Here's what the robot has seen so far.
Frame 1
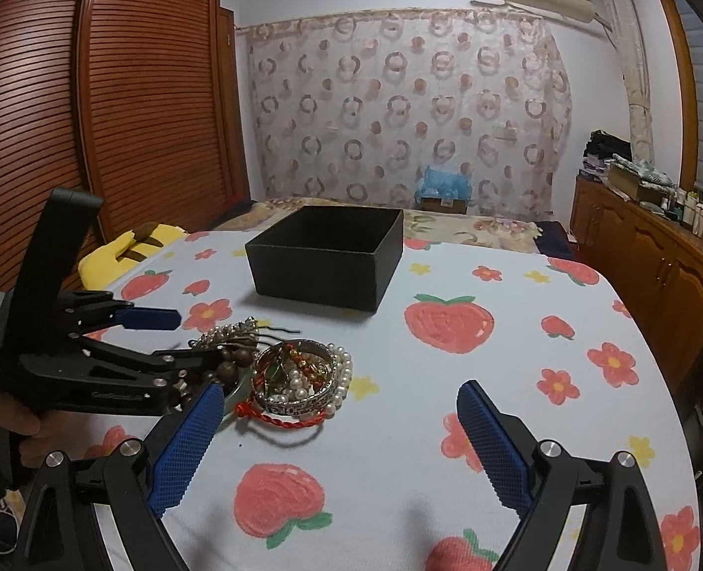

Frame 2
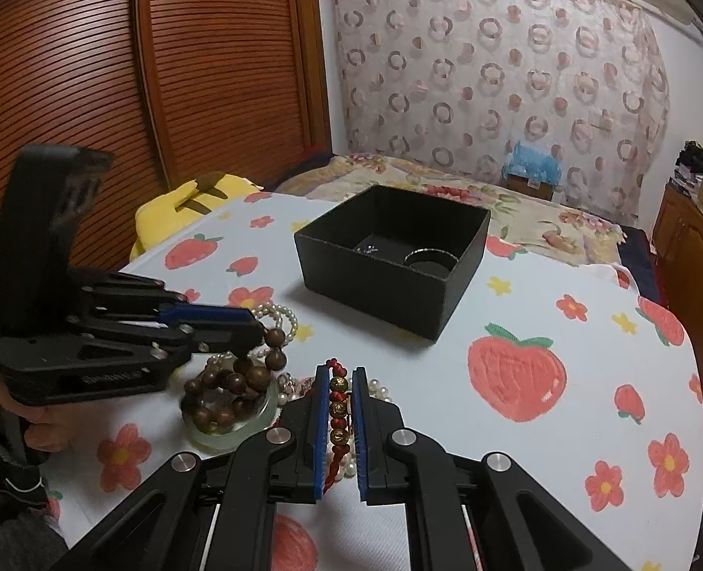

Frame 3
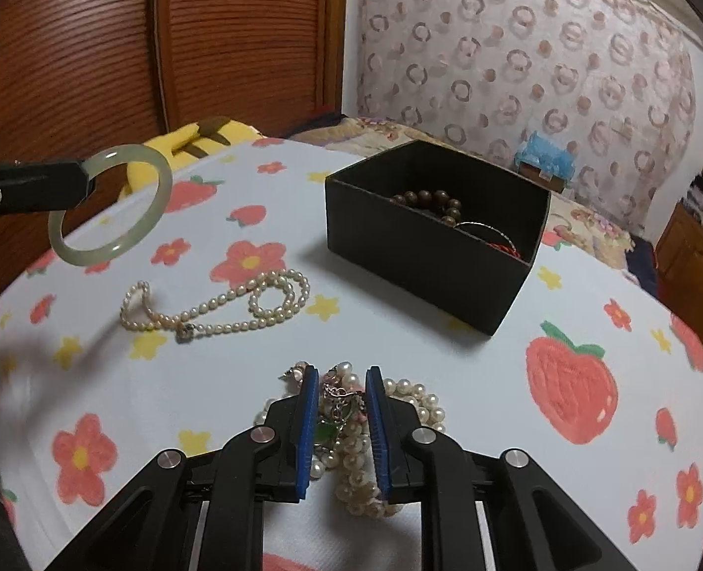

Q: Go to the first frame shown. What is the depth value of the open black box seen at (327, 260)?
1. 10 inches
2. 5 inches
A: 1.
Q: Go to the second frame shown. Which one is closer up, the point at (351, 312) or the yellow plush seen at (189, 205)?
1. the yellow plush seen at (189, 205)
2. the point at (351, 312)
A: 2.
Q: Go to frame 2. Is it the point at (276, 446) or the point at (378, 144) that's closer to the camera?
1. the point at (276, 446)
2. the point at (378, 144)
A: 1.
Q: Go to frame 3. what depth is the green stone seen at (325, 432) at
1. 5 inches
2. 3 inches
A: 1.
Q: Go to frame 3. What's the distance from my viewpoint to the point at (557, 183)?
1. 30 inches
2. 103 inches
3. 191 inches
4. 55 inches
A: 4.
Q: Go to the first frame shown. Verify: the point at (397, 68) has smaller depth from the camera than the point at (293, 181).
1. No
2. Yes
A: 2.
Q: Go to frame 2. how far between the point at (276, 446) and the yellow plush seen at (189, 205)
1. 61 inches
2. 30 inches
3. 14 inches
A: 2.
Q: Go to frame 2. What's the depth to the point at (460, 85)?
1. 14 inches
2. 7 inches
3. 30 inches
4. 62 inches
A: 4.
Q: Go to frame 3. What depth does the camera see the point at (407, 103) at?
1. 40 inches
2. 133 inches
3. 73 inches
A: 3.
